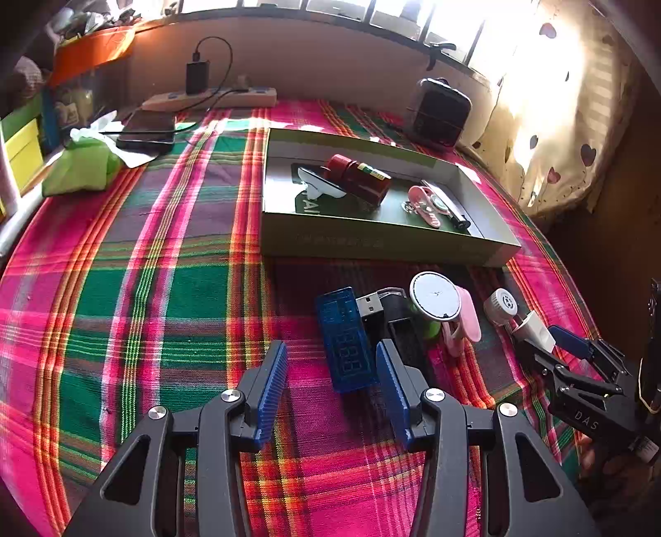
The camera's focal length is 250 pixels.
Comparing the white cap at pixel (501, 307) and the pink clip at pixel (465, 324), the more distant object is the white cap.
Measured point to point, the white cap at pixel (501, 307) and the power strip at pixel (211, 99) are 50.6 centimetres apart.
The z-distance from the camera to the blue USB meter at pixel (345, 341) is 12.6 centimetres.
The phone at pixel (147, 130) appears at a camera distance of 20.9 centimetres.
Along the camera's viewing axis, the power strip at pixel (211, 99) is 32.6 centimetres out.
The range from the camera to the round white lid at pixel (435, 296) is 13.8 centimetres.
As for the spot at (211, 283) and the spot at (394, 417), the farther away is the spot at (211, 283).
